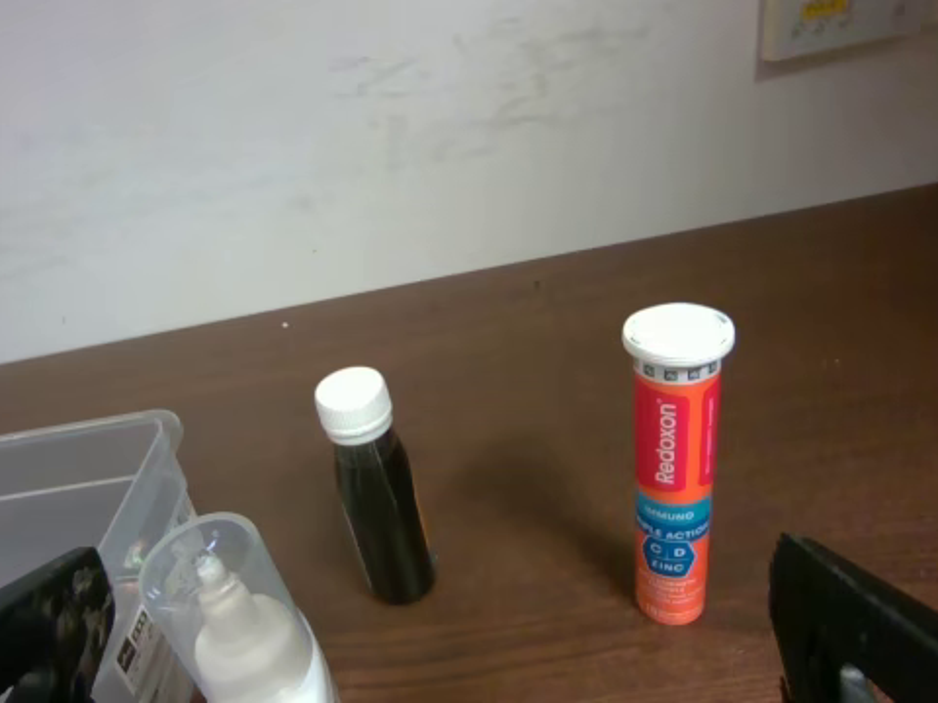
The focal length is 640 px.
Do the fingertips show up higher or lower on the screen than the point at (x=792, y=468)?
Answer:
In the picture, the fingertips appear lower than the point at (x=792, y=468).
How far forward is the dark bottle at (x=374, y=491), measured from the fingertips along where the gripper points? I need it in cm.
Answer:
It's 14.7 cm.
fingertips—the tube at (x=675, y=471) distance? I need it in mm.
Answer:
roughly 157 mm
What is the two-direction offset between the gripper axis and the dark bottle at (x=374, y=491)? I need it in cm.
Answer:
Move 1.8 cm left and 9.5 cm down.
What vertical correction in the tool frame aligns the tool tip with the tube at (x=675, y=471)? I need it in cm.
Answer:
Shift 6.0 cm down.
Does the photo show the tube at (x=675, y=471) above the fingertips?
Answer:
Yes.
